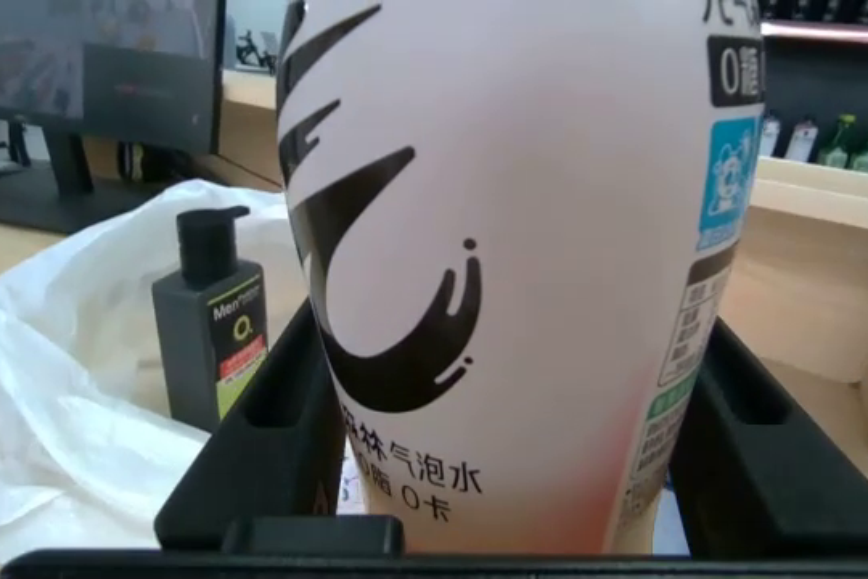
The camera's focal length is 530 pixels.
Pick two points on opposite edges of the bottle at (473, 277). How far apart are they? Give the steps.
Actual span ~ 5.6 cm
Endpoints: (307, 277), (727, 277)
Apparent span = 727 - 307 = 420 px
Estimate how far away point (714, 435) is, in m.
0.082
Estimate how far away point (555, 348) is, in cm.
6.3
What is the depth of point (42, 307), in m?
0.292
